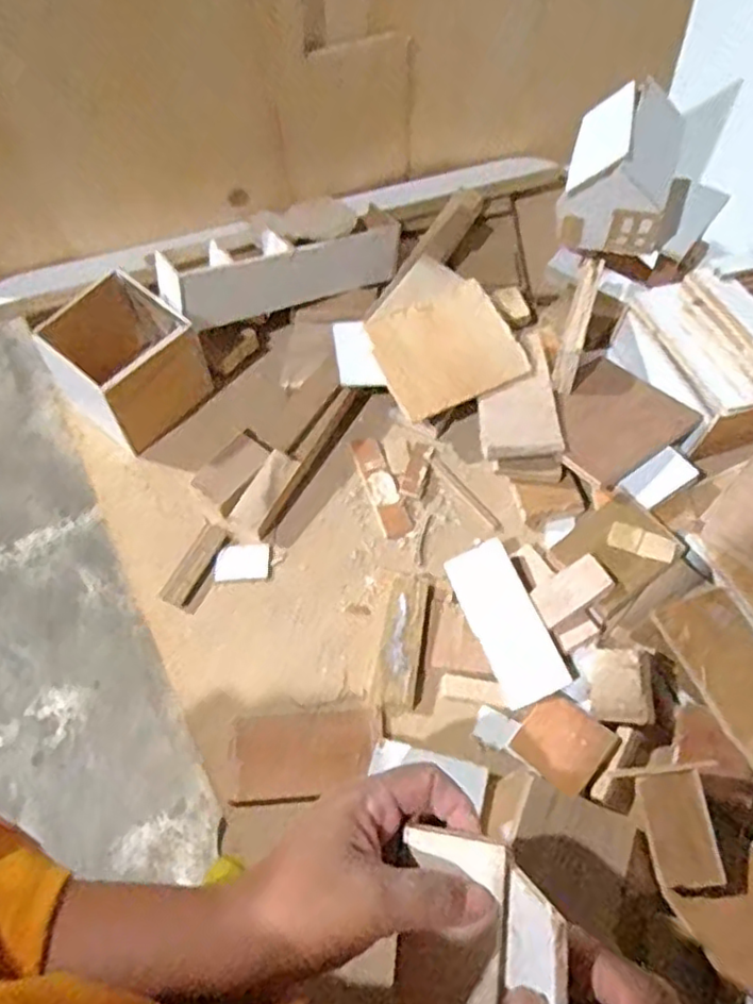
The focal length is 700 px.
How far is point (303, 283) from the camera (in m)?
0.589
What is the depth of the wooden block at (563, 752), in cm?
44.5
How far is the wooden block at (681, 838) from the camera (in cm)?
40.4
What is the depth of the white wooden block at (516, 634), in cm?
48.8
